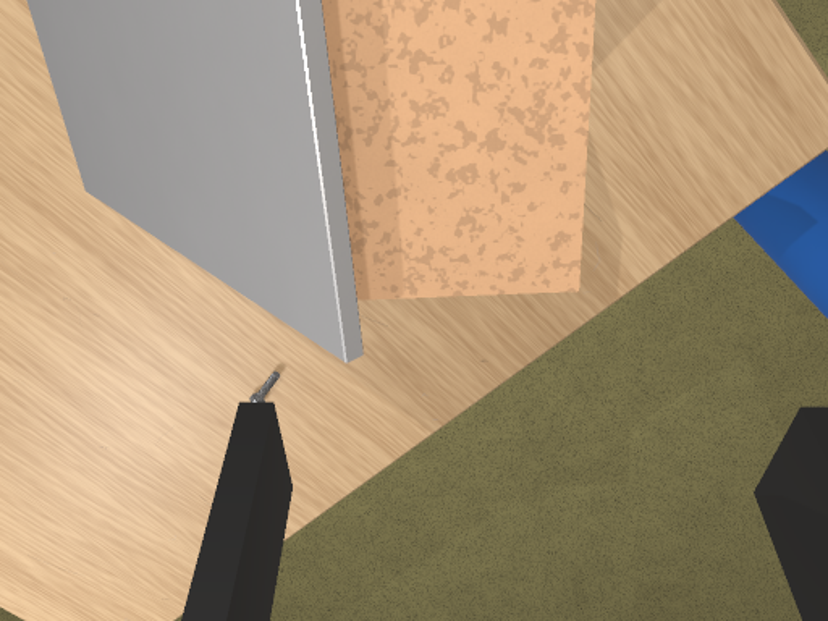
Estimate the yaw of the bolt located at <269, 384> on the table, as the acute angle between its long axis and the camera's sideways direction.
roughly 55°
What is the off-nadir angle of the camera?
roughly 30°
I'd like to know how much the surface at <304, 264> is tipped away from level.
roughly 47°
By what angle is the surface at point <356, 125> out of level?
roughly 0°
